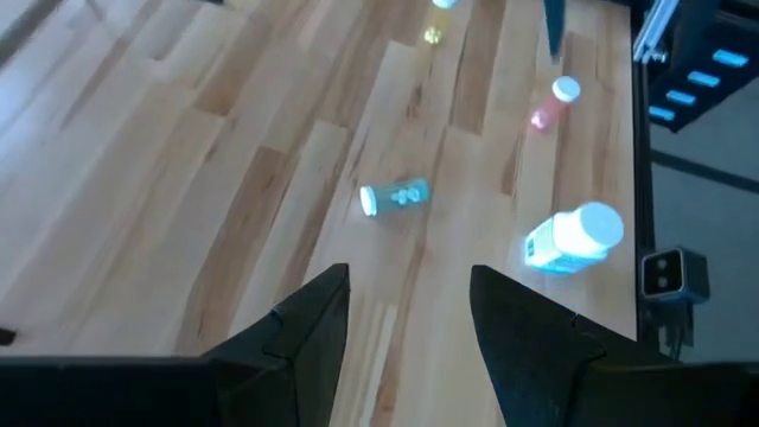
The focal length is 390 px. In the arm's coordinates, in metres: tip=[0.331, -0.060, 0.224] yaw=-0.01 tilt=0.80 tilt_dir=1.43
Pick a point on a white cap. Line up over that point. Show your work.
White cap: pixel (597, 220)
Going straight down, the gripper lands at: (358, 360)
Gap right in the picture ≈ 0.184 m
Gap up in the picture ≈ 0.099 m
Picture right, in the arm's axes = (cos(yaw), sin(yaw)) = (cos(-0.01), sin(-0.01)) = (1.000, -0.010)
Picture up, in the arm's axes = (-sin(yaw), cos(yaw)) = (0.010, 1.000)
Move = gap right × picture right + gap up × picture up = 0.184 × (1.000, -0.010) + 0.099 × (0.010, 1.000) = (0.185, 0.097) m
Goal = tip + move = (0.331, -0.060) + (0.185, 0.097) = (0.516, 0.037) m
Distance to move = √(0.185² + 0.097²) = 0.209 m
Lined up to begin with (within 0.02 m)? 0.209 ≥ 0.02, so no
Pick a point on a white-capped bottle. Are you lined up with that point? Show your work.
White-capped bottle: pixel (571, 242)
Going straight down, the gripper lands at: (358, 360)
Gap right in the picture ≈ 0.170 m
Gap up in the picture ≈ 0.087 m
Picture right, in the arm's axes = (cos(yaw), sin(yaw)) = (cos(-0.01), sin(-0.01)) = (1.000, -0.010)
Picture up, in the arm's axes = (-sin(yaw), cos(yaw)) = (0.010, 1.000)
Move = gap right × picture right + gap up × picture up = 0.170 × (1.000, -0.010) + 0.087 × (0.010, 1.000) = (0.171, 0.085) m
Goal = tip + move = (0.331, -0.060) + (0.171, 0.085) = (0.502, 0.025) m
Distance to move = √(0.171² + 0.085²) = 0.191 m
Lined up (within 0.02 m)? 0.191 ≥ 0.02, so no
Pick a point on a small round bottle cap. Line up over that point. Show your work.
Small round bottle cap: pixel (368, 196)
Going straight down, the gripper lands at: (358, 360)
Gap right in the picture ≈ 0.005 m
Gap up in the picture ≈ 0.144 m
Picture right, in the arm's axes = (cos(yaw), sin(yaw)) = (cos(-0.01), sin(-0.01)) = (1.000, -0.010)
Picture up, in the arm's axes = (-sin(yaw), cos(yaw)) = (0.010, 1.000)
Move = gap right × picture right + gap up × picture up = 0.005 × (1.000, -0.010) + 0.144 × (0.010, 1.000) = (0.006, 0.144) m
Goal = tip + move = (0.331, -0.060) + (0.006, 0.144) = (0.337, 0.084) m
Distance to move = √(0.006² + 0.144²) = 0.144 m
Lined up to begin with (within 0.02 m)? 0.144 ≥ 0.02, so no
